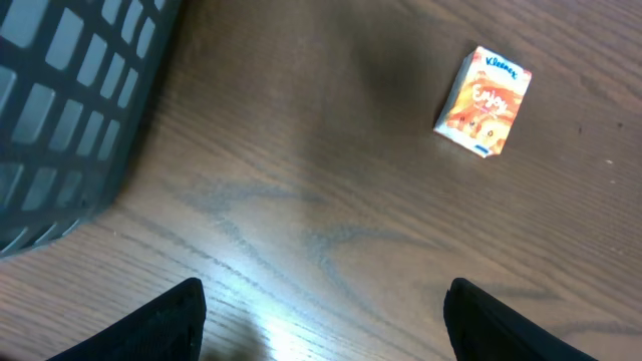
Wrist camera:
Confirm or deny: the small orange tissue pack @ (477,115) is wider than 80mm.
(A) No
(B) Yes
A
